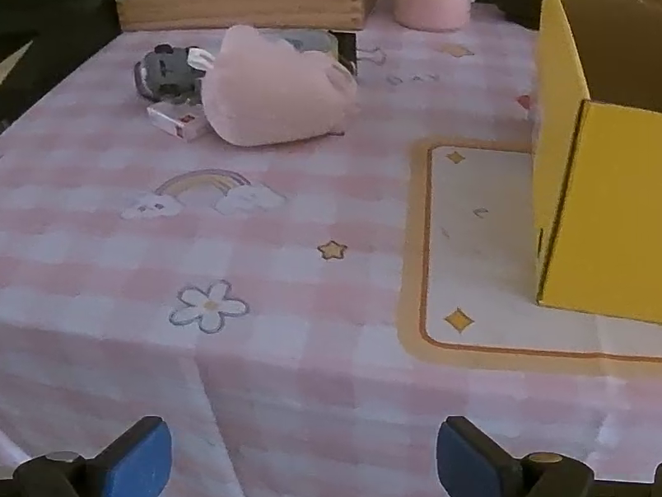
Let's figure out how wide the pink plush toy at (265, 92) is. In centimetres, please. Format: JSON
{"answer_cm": 7.1}
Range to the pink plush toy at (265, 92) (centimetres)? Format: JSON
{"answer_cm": 39.9}
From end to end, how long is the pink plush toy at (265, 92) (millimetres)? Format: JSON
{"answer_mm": 103}
